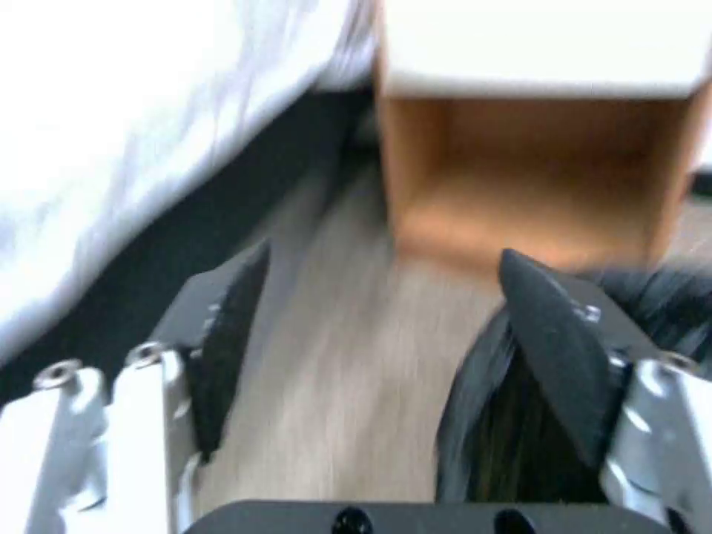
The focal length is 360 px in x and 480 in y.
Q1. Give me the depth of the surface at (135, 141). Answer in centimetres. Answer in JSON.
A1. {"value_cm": 29.9}

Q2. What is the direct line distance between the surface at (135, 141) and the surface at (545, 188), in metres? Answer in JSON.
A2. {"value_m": 0.675}

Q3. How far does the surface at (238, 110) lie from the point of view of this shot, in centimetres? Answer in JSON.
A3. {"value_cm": 37.8}

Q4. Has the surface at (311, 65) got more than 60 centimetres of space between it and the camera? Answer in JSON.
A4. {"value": false}

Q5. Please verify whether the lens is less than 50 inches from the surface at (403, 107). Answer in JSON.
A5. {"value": true}

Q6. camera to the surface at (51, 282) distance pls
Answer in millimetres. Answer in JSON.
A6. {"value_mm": 270}

